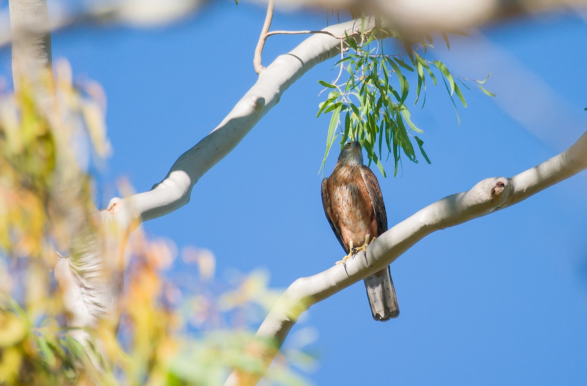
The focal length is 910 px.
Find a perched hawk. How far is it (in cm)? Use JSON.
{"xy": [359, 220], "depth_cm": 235.8}
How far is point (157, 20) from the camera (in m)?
1.228
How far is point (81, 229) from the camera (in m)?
1.481
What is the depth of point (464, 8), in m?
1.082
